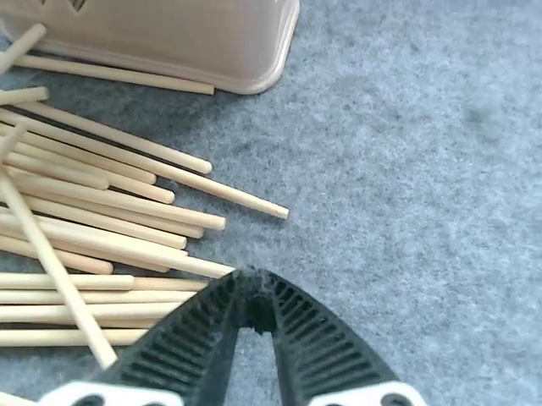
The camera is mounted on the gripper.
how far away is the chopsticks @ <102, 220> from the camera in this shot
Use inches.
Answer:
That's 6.1 inches.
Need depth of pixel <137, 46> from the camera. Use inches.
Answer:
Close to 6.9 inches.
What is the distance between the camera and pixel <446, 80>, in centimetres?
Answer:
19.2 centimetres.
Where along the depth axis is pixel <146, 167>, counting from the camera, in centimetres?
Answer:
Estimated at 16.7 centimetres.
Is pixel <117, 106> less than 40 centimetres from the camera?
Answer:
yes
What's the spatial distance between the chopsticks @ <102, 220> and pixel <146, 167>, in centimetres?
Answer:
Roughly 2.8 centimetres in a straight line.
